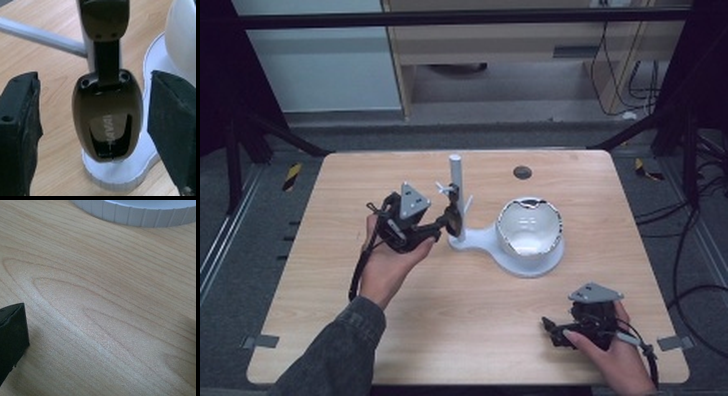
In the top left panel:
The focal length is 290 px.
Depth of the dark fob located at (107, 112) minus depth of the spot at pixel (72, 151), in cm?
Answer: -11.1 cm
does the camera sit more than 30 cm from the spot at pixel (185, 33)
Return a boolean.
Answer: false
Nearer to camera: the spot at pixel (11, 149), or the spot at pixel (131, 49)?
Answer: the spot at pixel (11, 149)
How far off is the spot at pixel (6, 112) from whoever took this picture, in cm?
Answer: 7.5 cm
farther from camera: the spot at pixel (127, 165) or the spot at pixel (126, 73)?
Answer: the spot at pixel (127, 165)
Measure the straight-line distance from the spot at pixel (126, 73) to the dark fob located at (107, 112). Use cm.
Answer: 2.6 cm
